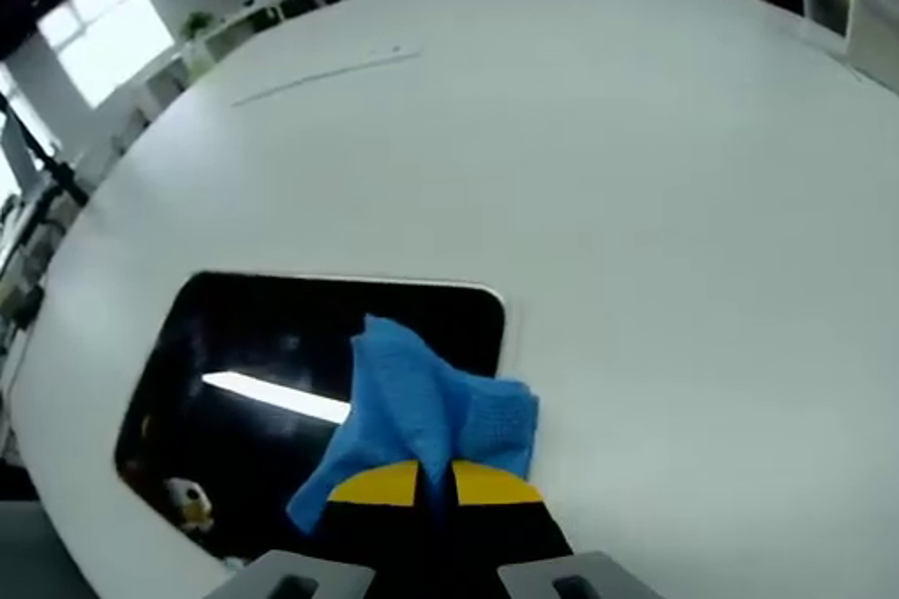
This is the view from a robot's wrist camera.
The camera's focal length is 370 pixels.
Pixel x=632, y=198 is 0 mm above the table.
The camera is 144 mm above the table.
